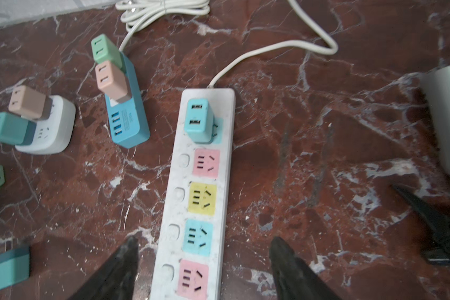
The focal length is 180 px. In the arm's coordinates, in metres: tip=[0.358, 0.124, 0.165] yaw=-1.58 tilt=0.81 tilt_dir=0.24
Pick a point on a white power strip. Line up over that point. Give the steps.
White power strip: pixel (188, 269)
Spot straight below the gripper: (227, 221)
Offset right in the image ≈ -0.047 m
Offset up in the image ≈ -0.048 m
Image right, in the arm's axes = (cos(yaw), sin(yaw)) = (cos(-1.58), sin(-1.58)) = (-0.009, -1.000)
Image up, in the arm's axes = (-sin(yaw), cos(yaw)) = (1.000, -0.009)
Move = offset right × image right + offset up × image up = -0.047 × (-0.009, -1.000) + (-0.048) × (1.000, -0.009) = (-0.048, 0.047) m
Goal = tip + move = (0.358, 0.124) + (-0.048, 0.047) = (0.310, 0.171) m
Distance to move = √((-0.048)² + 0.047²) = 0.067 m
Lined up to begin with (within 0.02 m)? 0.067 ≥ 0.02, so no
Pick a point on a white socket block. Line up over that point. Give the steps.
White socket block: pixel (221, 96)
Spot straight below the gripper: (227, 221)
Offset right in the image ≈ 0.001 m
Offset up in the image ≈ 0.155 m
Image right, in the arm's axes = (cos(yaw), sin(yaw)) = (cos(-1.58), sin(-1.58)) = (-0.009, -1.000)
Image up, in the arm's axes = (-sin(yaw), cos(yaw)) = (1.000, -0.009)
Move = offset right × image right + offset up × image up = 0.001 × (-0.009, -1.000) + 0.155 × (1.000, -0.009) = (0.155, -0.002) m
Goal = tip + move = (0.358, 0.124) + (0.155, -0.002) = (0.513, 0.122) m
Distance to move = √(0.155² + (-0.002)²) = 0.155 m
Lined up to begin with (within 0.02 m)? 0.155 ≥ 0.02, so no
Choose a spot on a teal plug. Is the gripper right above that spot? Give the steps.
Teal plug: pixel (11, 130)
Spot straight below the gripper: (227, 221)
Offset right in the image ≈ -0.333 m
Offset up in the image ≈ 0.126 m
Image right, in the arm's axes = (cos(yaw), sin(yaw)) = (cos(-1.58), sin(-1.58)) = (-0.009, -1.000)
Image up, in the arm's axes = (-sin(yaw), cos(yaw)) = (1.000, -0.009)
Move = offset right × image right + offset up × image up = -0.333 × (-0.009, -1.000) + 0.126 × (1.000, -0.009) = (0.129, 0.332) m
Goal = tip + move = (0.358, 0.124) + (0.129, 0.332) = (0.487, 0.456) m
Distance to move = √(0.129² + 0.332²) = 0.356 m
Lined up (within 0.02 m)? 0.356 ≥ 0.02, so no
